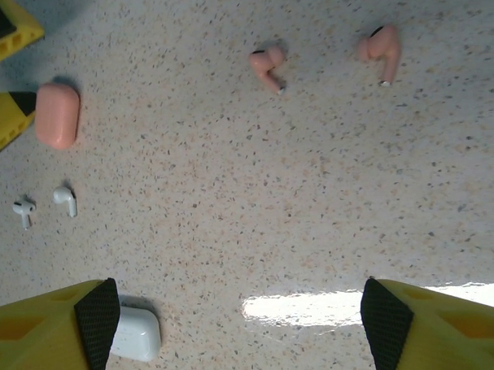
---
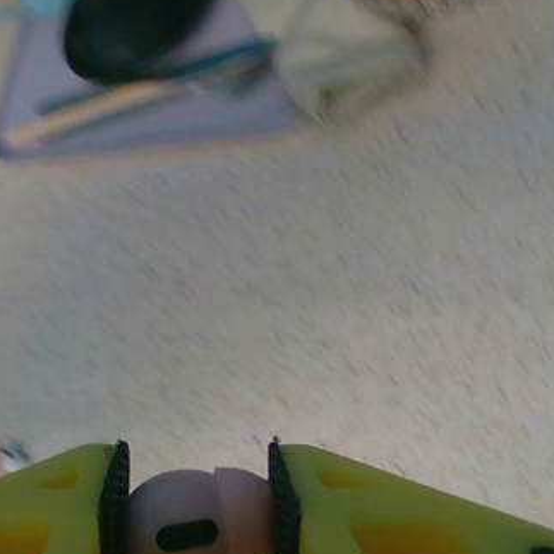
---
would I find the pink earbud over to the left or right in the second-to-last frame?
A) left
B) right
B
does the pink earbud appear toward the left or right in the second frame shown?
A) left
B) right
A
